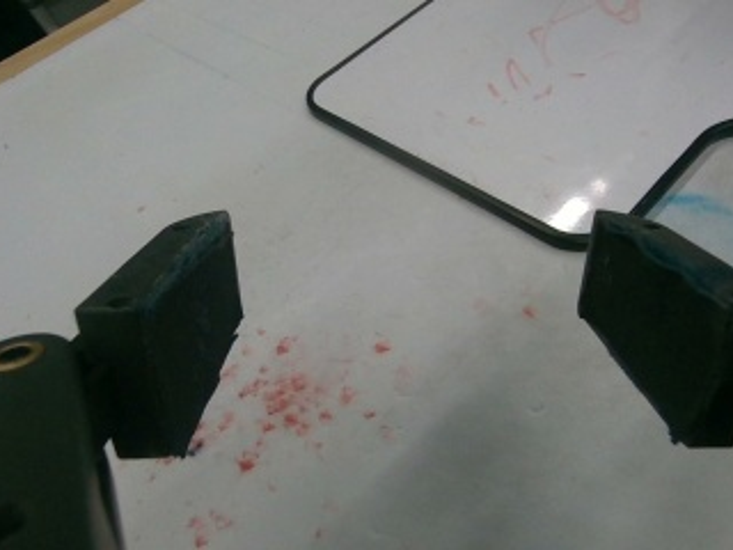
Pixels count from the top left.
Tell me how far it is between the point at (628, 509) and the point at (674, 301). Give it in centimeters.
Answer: 6.1 centimeters
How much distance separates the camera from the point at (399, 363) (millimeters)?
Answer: 149 millimeters
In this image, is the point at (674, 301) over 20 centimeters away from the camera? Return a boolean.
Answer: false
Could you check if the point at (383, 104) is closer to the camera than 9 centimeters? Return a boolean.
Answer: false
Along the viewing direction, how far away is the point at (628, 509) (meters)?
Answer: 0.113 meters
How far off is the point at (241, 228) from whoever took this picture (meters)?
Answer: 0.199 meters
